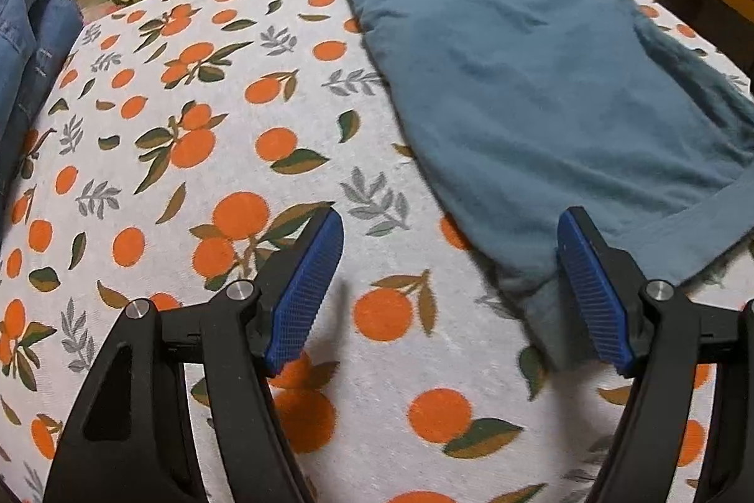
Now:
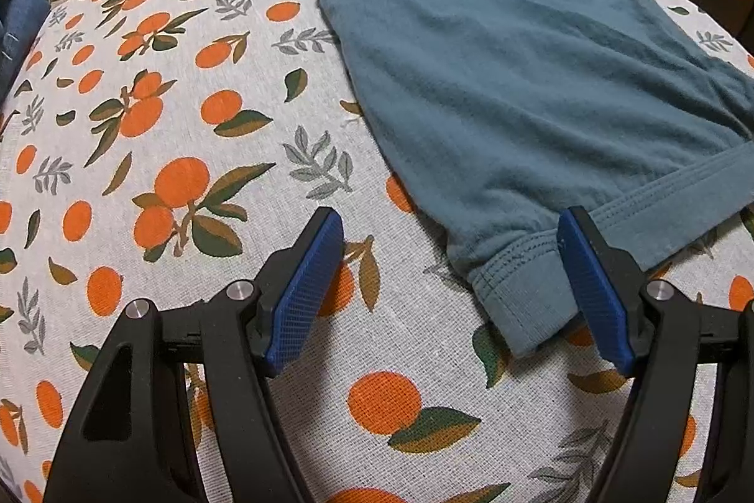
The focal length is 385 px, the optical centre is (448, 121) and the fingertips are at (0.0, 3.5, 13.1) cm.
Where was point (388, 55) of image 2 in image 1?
[438, 103]
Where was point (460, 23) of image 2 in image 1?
[501, 72]
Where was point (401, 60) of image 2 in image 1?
[451, 108]
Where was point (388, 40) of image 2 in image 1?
[438, 87]
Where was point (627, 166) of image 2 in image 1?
[649, 203]
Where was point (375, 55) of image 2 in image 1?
[426, 103]
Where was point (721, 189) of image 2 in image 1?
[729, 218]
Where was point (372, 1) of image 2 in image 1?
[420, 48]
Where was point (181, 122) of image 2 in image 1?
[236, 157]
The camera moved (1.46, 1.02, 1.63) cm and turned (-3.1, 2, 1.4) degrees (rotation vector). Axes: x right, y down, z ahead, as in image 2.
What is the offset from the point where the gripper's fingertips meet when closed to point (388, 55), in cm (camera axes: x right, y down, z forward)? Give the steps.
Same point in image 1: (438, 103)
Lens distortion: small
With the camera's turn undone = (438, 103) rotated by (3.1, -2, -1.4) degrees = (424, 82)
Parallax in x = 424 − 388 = 36 px
Pixels from centre = 424 − 448 = -24 px
Depth = (focal length × move right − pixels from centre × move ahead) / parallax = (385 × 1.46 − (-24) × 1.63) / 36 = (562.1 − (-39.12)) / 36 = 601.22 / 36 = 16.7 cm
Right of the camera = (x − centre x) × depth / focal length = (388 − 448) × 16.7 / 385 = -2.6 cm
Down from the camera = (y − centre y) × depth / focal length = (55 − 121) × 16.7 / 385 = -2.9 cm
Offset = (right, down, depth) − fingertips = (-2.6, -2.9, 16.7) − (0.0, 3.5, 13.1) = (-2.6, -6.4, 3.6) cm
Between the fingers? no
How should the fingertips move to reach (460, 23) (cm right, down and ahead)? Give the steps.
Same point in image 1: (501, 72)
Lens distortion: small
With the camera's turn undone = (501, 72) rotated by (3.1, -2, -1.4) degrees = (486, 50)
Parallax in y = 50 − 23 = 27 px
Pixels from centre = 50 − 121 = -71 px
Depth = (focal length × move down − pixels from centre × move ahead) / parallax = (385 × 1.02 − (-71) × 1.63) / 27 = (392.7 − (-115.73)) / 27 = 508.43 / 27 = 18.8 cm
Right of the camera = (x − centre x) × depth / focal length = (460 − 448) × 18.8 / 385 = 0.6 cm
Down from the camera = (y − centre y) × depth / focal length = (23 − 121) × 18.8 / 385 = -4.8 cm
Offset = (right, down, depth) − fingertips = (0.6, -4.8, 18.8) − (0.0, 3.5, 13.1) = (0.6, -8.3, 5.7) cm
Between the fingers? no
